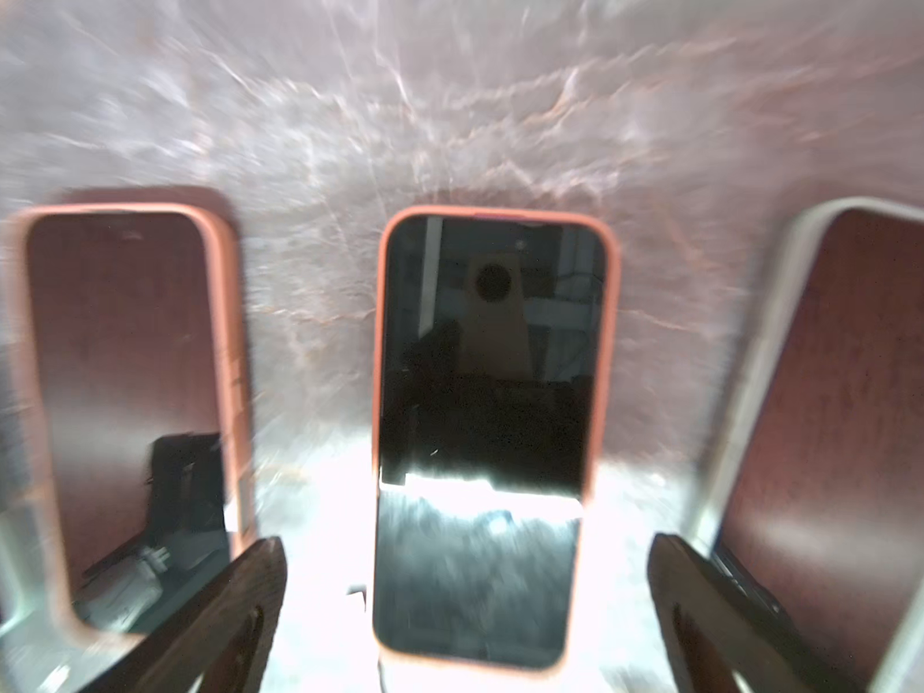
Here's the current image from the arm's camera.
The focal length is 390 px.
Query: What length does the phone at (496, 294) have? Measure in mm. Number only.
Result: 150
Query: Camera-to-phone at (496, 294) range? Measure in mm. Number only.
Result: 127
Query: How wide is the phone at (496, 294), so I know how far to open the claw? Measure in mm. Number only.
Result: 77
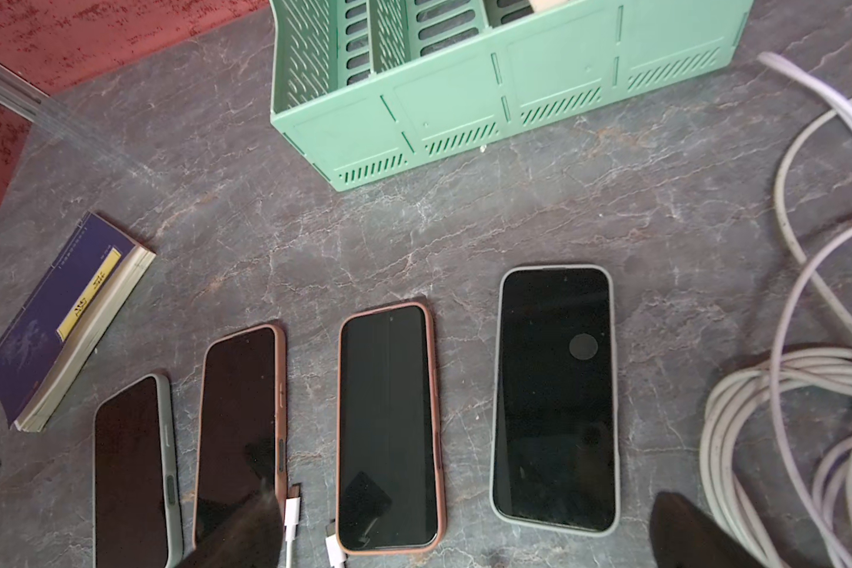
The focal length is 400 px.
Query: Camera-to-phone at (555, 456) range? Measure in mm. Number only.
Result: 237
